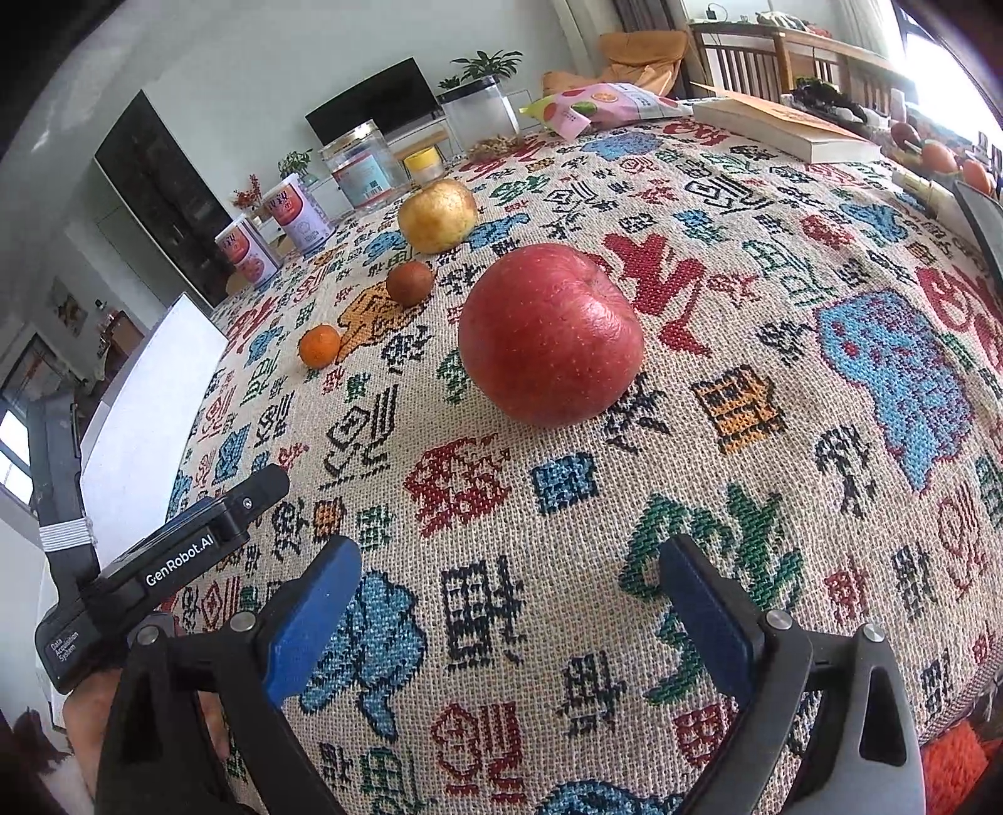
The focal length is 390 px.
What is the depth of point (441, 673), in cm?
11.5
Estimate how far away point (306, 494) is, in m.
0.187
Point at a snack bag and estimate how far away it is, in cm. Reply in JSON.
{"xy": [569, 114], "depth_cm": 34.0}
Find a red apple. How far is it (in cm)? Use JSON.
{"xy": [551, 340], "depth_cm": 11.2}
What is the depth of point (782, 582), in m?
0.092
